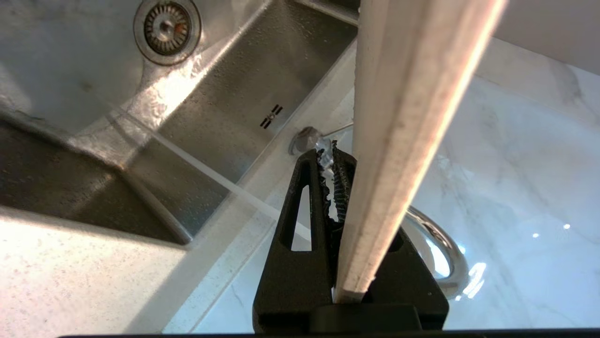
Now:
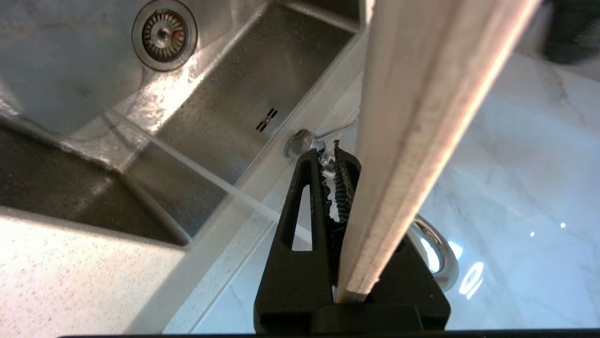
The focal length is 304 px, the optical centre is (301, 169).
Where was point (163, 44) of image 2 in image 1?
[165, 37]
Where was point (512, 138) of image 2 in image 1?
[524, 138]
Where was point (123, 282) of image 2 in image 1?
[122, 283]
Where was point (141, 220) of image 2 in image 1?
[142, 218]
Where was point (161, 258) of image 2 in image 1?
[161, 257]
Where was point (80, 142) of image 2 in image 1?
[79, 138]
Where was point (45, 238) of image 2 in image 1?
[40, 238]
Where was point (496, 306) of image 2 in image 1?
[506, 312]
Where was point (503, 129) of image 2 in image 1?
[514, 129]
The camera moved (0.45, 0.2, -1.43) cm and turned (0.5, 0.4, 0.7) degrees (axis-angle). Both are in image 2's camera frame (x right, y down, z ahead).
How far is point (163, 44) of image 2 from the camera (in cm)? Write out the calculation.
Same point in image 1: (165, 37)
Lens distortion: small
Corrected for the turn = (165, 37) rotated by (-0.5, -0.4, -0.7) degrees = (161, 41)
Parallax in y = 41 - 44 = -3 px, too small to triangulate
Depth ≈ 50.0 cm
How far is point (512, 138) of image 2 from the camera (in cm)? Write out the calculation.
Same point in image 1: (524, 138)
Lens distortion: small
Corrected for the turn = (524, 138) rotated by (-0.5, -0.4, -0.7) degrees = (520, 138)
Parallax in x = 520 - 512 = 8 px, too small to triangulate
Depth ≈ 55.3 cm
